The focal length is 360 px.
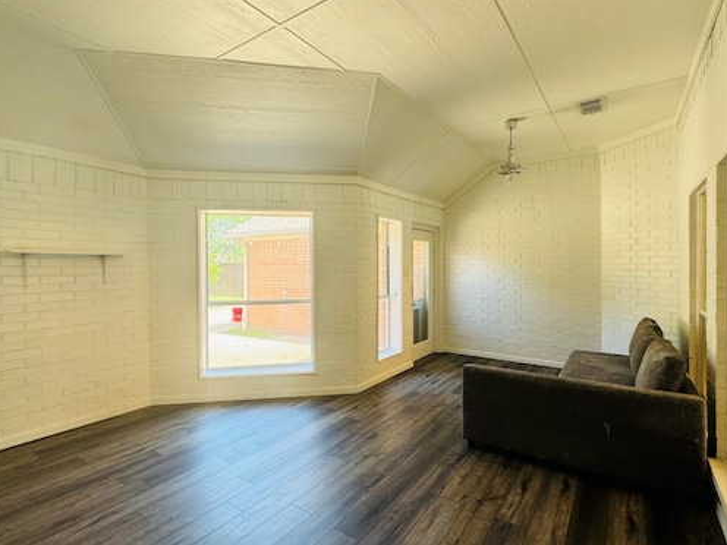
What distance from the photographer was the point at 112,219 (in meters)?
3.48

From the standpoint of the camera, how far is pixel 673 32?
218 centimetres

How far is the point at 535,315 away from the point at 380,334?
7.24 ft

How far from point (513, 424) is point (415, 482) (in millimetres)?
850

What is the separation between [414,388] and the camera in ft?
13.8

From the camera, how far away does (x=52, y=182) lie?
3101 mm

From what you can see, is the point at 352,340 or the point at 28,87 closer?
the point at 28,87

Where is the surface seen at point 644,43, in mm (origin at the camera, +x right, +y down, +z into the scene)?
(1867, -1523, 2296)

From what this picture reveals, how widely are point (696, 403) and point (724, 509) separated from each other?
53 centimetres

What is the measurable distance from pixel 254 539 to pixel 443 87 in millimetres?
3374

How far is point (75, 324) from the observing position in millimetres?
3274

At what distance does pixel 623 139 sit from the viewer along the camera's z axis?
13.3ft

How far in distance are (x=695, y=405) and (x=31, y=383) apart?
4814mm

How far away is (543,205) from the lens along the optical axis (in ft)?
16.0

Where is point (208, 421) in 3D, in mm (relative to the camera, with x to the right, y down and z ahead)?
(-1438, 1388, 3381)

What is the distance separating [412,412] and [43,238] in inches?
144

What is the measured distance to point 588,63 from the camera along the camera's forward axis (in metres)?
2.55

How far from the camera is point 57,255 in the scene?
124 inches

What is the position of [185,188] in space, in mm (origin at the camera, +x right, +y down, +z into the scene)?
(-1877, -894, 3783)

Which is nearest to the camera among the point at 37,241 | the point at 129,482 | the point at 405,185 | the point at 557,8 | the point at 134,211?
the point at 557,8

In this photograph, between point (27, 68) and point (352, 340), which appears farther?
point (352, 340)

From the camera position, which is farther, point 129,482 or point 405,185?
point 405,185

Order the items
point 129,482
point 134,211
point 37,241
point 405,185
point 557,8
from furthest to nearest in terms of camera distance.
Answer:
point 405,185 → point 134,211 → point 37,241 → point 129,482 → point 557,8
